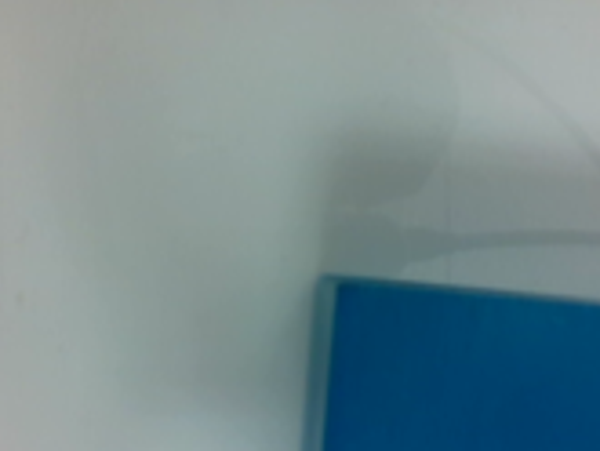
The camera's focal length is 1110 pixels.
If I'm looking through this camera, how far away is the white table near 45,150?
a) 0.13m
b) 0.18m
b) 0.18m
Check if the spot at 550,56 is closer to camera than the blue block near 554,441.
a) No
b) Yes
a) No
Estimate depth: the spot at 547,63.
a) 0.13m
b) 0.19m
b) 0.19m
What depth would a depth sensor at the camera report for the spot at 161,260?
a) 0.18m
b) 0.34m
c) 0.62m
a) 0.18m
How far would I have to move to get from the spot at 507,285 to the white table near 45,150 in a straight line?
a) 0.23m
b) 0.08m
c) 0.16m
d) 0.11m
b) 0.08m
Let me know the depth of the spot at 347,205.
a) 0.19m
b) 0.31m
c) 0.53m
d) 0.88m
a) 0.19m
